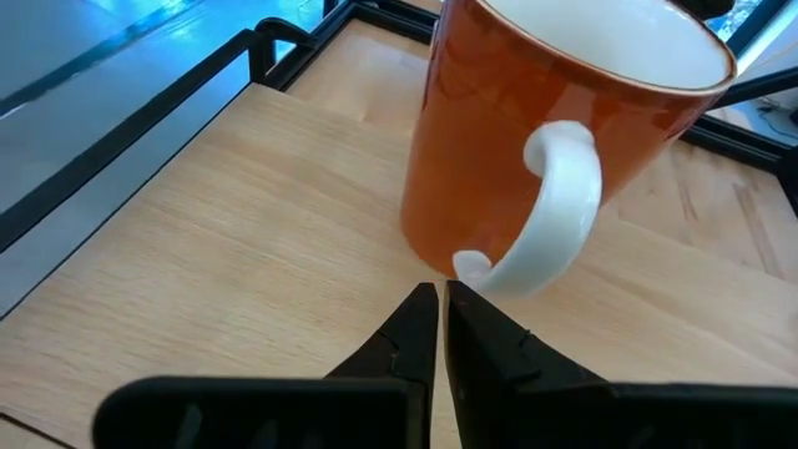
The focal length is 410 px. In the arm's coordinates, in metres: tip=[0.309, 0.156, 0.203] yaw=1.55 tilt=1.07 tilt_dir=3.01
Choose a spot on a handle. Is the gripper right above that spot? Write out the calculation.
Handle: at (541, 243)
Going straight down, the gripper lands at: (392, 386)
Gap right in the image ≈ 0.012 m
Gap up in the image ≈ -0.004 m
Image right, in the arm's axes = (cos(yaw), sin(yaw)) = (cos(1.55), sin(1.55)) = (0.021, 1.000)
Image up, in the arm's axes = (-sin(yaw), cos(yaw)) = (-1.000, 0.021)
Move = gap right × image right + gap up × image up = 0.012 × (0.021, 1.000) + (-0.004) × (-1.000, 0.021) = (0.004, 0.012) m
New position = tip + move = (0.309, 0.156) + (0.004, 0.012) = (0.313, 0.168) m
Length of the move = √(0.004² + 0.012²) = 0.013 m
Lined up (within 0.02 m)? 0.013 < 0.02, so yes
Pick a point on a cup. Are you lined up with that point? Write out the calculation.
Cup: at (575, 81)
Going straight down, the gripper lands at: (392, 386)
Gap right in the image ≈ 0.019 m
Gap up in the image ≈ 0.029 m
Image right, in the arm's axes = (cos(yaw), sin(yaw)) = (cos(1.55), sin(1.55)) = (0.021, 1.000)
Image up, in the arm's axes = (-sin(yaw), cos(yaw)) = (-1.000, 0.021)
Move = gap right × image right + gap up × image up = 0.019 × (0.021, 1.000) + 0.029 × (-1.000, 0.021) = (-0.029, 0.020) m
New position = tip + move = (0.309, 0.156) + (-0.029, 0.020) = (0.280, 0.176) m
Length of the move = √((-0.029)² + 0.020²) = 0.035 m
Lined up (within 0.02 m)? 0.035 ≥ 0.02, so no
